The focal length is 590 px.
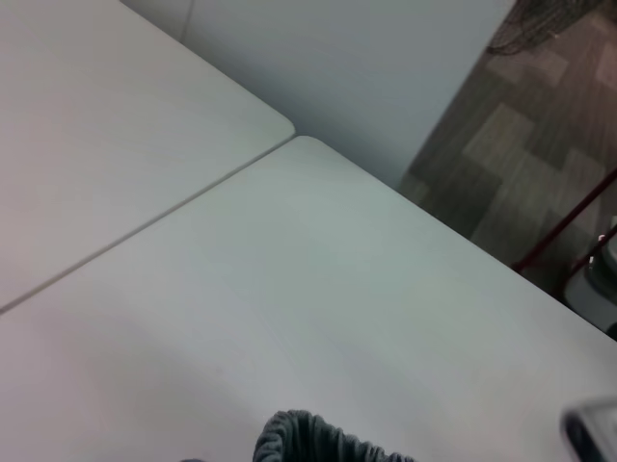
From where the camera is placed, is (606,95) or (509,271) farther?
(606,95)

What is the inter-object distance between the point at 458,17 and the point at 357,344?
0.405 meters

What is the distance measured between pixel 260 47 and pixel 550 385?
56.0 centimetres

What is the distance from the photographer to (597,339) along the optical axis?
0.688m

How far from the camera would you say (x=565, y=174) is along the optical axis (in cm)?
281.5

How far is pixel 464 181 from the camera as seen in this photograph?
7.853ft

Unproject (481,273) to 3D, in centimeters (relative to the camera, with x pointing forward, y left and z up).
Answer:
(69.6, -21.2, -4.7)

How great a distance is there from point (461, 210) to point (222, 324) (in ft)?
6.095

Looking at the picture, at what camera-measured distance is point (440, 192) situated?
225.9 cm

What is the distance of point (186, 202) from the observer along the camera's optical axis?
0.590 m

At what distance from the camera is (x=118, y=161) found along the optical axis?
0.594 metres

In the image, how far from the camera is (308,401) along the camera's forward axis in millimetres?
474

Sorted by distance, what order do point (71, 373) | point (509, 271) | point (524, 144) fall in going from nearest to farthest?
1. point (71, 373)
2. point (509, 271)
3. point (524, 144)

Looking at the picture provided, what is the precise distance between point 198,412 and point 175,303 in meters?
0.101

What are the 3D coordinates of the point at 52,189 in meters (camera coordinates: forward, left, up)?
(0.533, 0.224, 0.041)

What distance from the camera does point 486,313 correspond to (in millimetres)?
644

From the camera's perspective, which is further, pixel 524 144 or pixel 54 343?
pixel 524 144
